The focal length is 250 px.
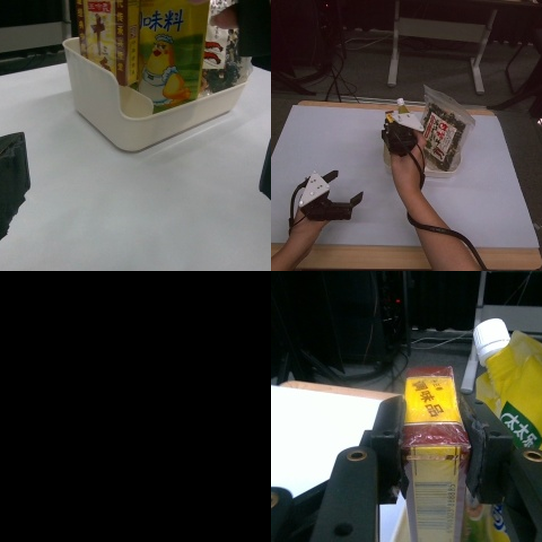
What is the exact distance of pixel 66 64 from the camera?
0.468 meters

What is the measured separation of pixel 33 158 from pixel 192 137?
19.0cm

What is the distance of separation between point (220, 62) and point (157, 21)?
0.124m

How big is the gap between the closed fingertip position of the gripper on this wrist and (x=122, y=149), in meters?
0.159

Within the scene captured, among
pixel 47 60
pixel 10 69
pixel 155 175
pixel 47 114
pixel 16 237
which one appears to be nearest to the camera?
pixel 16 237

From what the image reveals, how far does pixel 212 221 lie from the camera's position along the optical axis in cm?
21.3

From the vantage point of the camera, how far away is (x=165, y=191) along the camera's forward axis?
23.5cm

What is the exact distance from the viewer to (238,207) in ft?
0.752

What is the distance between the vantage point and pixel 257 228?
0.213 meters

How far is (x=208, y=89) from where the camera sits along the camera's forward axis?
343 millimetres

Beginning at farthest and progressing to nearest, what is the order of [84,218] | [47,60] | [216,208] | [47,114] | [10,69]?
1. [47,60]
2. [10,69]
3. [47,114]
4. [216,208]
5. [84,218]

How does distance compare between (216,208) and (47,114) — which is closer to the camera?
(216,208)

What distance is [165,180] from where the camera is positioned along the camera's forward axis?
0.247m

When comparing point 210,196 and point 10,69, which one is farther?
point 10,69

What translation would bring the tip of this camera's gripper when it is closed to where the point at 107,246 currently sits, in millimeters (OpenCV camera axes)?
(-24, 77, 70)

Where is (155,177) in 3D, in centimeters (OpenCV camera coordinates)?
(2.0, 4.3, 24.9)

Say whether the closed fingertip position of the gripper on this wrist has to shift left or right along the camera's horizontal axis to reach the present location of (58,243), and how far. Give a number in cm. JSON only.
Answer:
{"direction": "left", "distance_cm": 6.2}

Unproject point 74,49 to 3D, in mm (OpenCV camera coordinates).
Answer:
(-74, -106, 297)

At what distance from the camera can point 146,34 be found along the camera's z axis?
10.00 inches

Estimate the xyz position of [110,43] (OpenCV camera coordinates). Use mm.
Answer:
(-26, -94, 248)

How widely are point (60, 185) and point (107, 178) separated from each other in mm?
45

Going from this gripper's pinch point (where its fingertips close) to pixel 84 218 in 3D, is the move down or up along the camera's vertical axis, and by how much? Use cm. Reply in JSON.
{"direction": "down", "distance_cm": 6.1}

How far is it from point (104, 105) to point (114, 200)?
98mm

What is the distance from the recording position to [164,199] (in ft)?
0.747

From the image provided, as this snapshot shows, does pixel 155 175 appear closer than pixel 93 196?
No

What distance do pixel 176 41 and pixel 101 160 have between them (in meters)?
0.146

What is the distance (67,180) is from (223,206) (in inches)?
5.80
